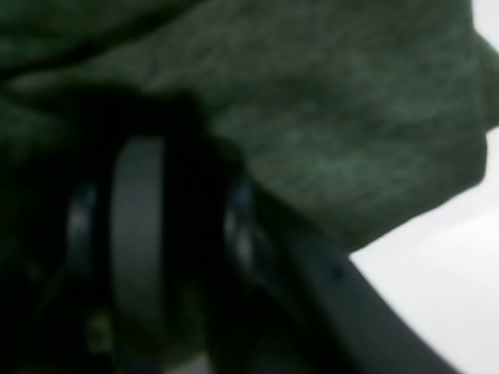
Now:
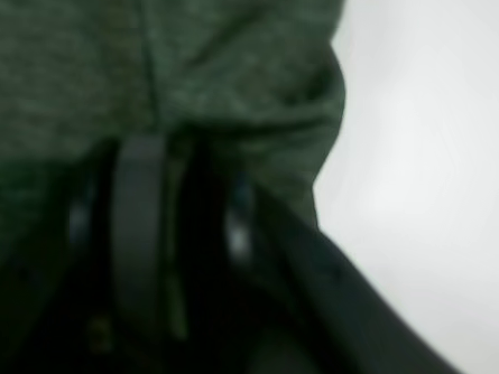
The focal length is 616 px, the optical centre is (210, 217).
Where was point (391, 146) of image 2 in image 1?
[402, 289]
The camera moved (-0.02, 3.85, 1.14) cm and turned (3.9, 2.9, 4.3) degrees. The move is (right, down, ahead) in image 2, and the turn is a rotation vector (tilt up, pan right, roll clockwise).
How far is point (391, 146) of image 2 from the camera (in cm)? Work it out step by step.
In image 1: (402, 289)
Lens distortion: small
Without the rotation = (402, 289) rotated by (-3.9, -2.9, -4.3) degrees = (376, 317)
Disparity in y = 317 − 146 = 171 px
Pixels from centre = 317 − 217 = 100 px
Depth = (focal length × move down − pixels from centre × move ahead) ÷ disparity = (616 × 3.85 − 100 × 1.14) ÷ 171 = (2371.6 − 114) ÷ 171 = 2257.6 ÷ 171 = 13.2 cm
